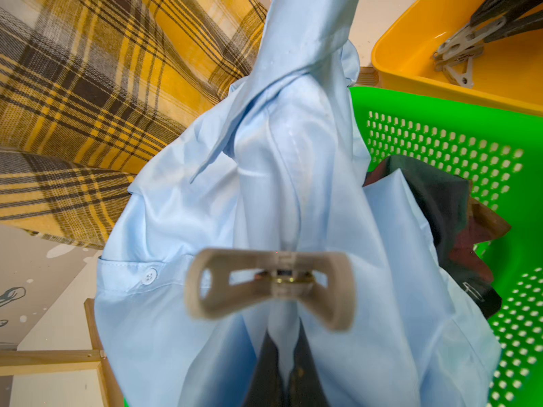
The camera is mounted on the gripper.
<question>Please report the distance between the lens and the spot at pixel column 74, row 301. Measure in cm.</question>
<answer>52</answer>
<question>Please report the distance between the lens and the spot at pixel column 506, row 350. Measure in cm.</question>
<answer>14</answer>
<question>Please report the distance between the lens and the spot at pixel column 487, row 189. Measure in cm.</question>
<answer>20</answer>
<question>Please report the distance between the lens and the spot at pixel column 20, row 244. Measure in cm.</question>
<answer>52</answer>
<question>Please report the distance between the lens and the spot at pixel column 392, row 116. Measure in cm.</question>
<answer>22</answer>
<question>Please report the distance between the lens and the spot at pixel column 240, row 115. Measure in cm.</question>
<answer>11</answer>
